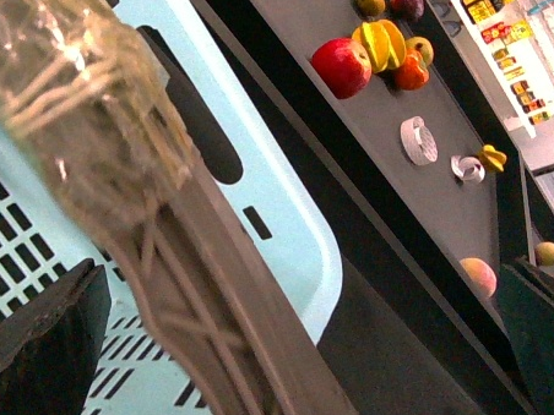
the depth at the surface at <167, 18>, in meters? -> The camera sees the surface at <167, 18> at a depth of 0.261 m.
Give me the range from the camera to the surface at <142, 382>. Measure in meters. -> Looking through the camera, the surface at <142, 382> is about 0.313 m away.
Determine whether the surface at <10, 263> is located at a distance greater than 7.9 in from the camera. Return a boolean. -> True
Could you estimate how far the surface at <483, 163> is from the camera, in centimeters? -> Along the camera's viewing axis, the surface at <483, 163> is 132.7 cm out.
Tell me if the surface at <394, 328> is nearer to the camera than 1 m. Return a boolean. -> True
